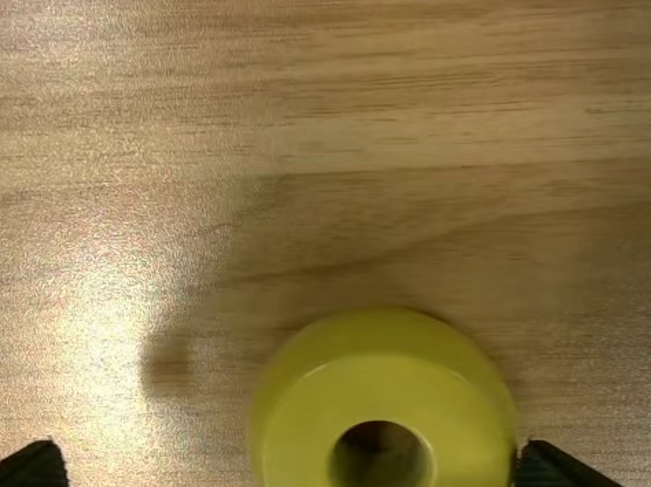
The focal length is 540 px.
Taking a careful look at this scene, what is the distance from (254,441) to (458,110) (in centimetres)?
6.9

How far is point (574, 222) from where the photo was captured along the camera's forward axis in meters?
0.099

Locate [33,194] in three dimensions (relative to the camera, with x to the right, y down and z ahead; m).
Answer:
(-0.057, -0.010, 0.101)

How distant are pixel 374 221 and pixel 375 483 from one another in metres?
0.048

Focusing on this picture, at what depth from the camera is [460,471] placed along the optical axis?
0.284 ft

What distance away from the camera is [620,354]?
4.04 inches

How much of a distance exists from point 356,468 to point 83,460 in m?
0.061

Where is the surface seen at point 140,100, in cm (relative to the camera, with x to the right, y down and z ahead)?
(-3.4, -2.6, 9.7)

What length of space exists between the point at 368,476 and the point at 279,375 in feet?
0.086

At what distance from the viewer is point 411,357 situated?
3.32 inches

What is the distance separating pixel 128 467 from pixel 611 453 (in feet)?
0.329

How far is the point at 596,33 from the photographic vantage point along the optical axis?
0.305ft

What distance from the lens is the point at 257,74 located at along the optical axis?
96 millimetres

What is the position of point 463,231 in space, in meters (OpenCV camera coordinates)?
(0.025, -0.002, 0.100)

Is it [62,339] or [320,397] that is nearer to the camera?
[320,397]

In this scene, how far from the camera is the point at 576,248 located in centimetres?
10.0

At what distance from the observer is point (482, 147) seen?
9.7cm

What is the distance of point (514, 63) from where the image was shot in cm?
9.4

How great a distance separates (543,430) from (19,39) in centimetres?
12.5
